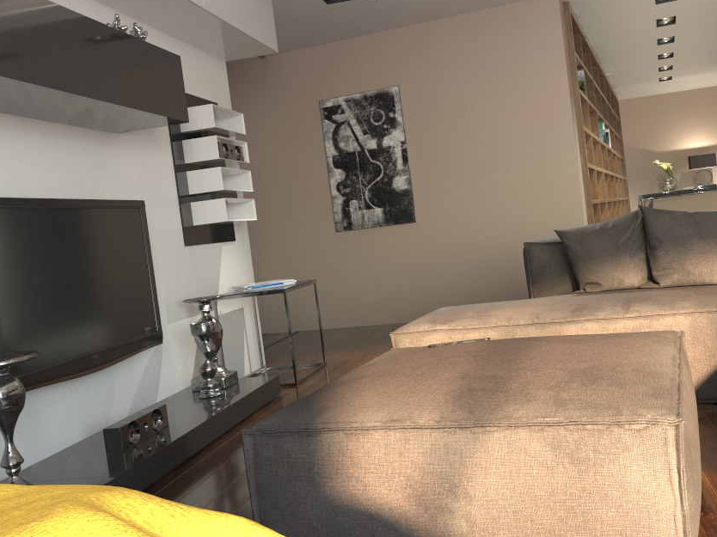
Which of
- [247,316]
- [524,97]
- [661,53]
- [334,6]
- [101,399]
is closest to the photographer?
[101,399]

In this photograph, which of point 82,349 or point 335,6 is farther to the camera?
point 335,6

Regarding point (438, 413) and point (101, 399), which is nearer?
point (438, 413)

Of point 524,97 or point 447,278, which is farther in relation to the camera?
point 447,278

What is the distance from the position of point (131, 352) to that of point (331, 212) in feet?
11.5

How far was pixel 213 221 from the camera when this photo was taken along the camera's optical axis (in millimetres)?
4422

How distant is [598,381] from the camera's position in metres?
1.76

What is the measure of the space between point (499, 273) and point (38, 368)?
4095 mm

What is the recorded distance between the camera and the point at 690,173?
40.1 feet

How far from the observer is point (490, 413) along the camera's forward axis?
1699mm

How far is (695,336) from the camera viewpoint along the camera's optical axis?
2789mm

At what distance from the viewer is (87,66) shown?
2.91 metres

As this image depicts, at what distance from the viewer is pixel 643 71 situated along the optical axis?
32.4 ft

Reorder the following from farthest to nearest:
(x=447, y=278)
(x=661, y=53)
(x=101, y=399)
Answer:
(x=661, y=53) → (x=447, y=278) → (x=101, y=399)

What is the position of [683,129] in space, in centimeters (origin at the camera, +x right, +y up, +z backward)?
(539, 231, -1220)

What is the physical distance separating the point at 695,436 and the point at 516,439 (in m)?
0.46

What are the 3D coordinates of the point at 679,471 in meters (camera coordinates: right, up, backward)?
(0.65, -0.41, -1.51)

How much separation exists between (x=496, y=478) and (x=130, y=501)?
1.33 metres

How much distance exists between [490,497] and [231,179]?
3551 millimetres

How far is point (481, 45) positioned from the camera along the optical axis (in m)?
6.08

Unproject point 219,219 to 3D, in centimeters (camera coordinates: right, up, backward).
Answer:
(-79, 28, -441)

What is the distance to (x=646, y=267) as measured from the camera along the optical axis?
335 cm

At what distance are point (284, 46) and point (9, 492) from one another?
6455mm
